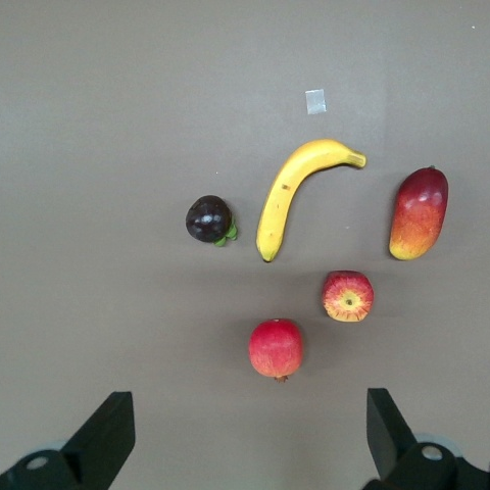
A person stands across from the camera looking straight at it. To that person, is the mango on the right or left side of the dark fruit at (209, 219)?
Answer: left
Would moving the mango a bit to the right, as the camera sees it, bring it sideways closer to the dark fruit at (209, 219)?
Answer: no
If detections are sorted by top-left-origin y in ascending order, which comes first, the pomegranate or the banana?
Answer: the banana
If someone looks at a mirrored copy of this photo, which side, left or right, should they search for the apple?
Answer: left
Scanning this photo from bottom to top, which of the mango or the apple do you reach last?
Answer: the mango
